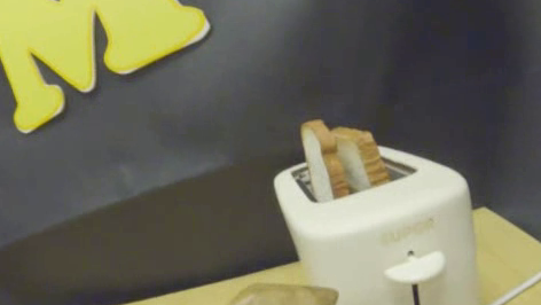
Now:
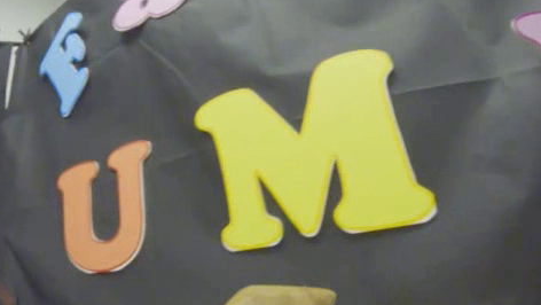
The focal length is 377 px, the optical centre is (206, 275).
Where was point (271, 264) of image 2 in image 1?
[65, 134]
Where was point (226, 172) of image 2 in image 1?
[4, 60]
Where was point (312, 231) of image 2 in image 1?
[89, 84]
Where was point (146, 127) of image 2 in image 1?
out of view
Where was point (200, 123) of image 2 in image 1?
out of view
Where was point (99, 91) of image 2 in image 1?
out of view
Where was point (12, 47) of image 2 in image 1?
out of view
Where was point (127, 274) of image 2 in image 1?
out of view
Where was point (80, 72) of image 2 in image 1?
out of view
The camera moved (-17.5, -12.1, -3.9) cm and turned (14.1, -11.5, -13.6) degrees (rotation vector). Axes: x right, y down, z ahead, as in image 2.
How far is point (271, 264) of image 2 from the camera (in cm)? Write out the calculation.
Same point in image 1: (65, 134)
Lens distortion: too large to triangulate
Depth ~ 63.3 cm
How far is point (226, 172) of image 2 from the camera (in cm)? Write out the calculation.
Same point in image 1: (4, 60)
Lens distortion: too large to triangulate
Depth ~ 64.7 cm
